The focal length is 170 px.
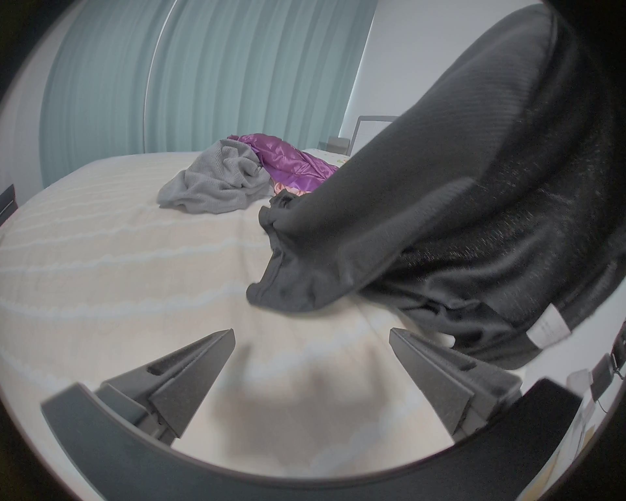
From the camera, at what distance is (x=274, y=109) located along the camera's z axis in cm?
110.6

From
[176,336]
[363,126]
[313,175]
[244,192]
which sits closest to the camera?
[176,336]

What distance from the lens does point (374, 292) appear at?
17.1 centimetres

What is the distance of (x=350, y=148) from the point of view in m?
1.196

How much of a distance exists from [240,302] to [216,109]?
1.536 meters

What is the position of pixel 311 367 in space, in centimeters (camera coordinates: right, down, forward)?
(-0.1, 8.9, 11.3)

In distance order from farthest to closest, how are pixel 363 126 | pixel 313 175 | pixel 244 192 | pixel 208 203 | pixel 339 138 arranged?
pixel 339 138
pixel 363 126
pixel 313 175
pixel 244 192
pixel 208 203

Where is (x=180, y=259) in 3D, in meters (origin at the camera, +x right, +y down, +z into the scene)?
(-0.151, 0.011, 0.163)

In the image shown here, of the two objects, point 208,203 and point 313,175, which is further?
point 313,175

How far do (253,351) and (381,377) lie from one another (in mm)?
105

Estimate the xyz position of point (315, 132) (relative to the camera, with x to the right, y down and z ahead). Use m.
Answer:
(0.023, -1.100, 1.382)

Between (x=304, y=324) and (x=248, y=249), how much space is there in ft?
0.395

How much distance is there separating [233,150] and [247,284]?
0.864ft

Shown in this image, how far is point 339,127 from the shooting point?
139.4cm

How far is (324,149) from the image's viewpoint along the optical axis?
1463mm

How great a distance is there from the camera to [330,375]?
0.360 ft

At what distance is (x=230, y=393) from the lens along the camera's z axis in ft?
0.274

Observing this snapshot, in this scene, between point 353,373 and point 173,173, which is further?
point 173,173

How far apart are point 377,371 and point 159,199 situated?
1.293 feet

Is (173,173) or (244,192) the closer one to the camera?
(244,192)

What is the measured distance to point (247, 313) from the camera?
0.451ft

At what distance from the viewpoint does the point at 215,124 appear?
1.011 metres

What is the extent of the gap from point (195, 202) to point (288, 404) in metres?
0.291
